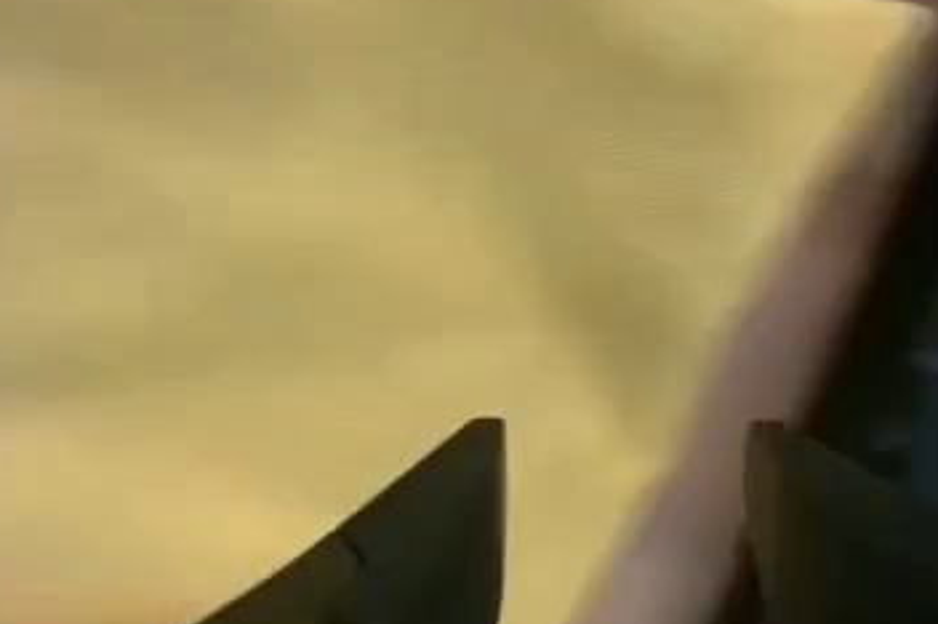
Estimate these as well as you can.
Q: Which way should the end effector shift to line up with the yellow cloth at [198, 233], left or right?
A: Left.
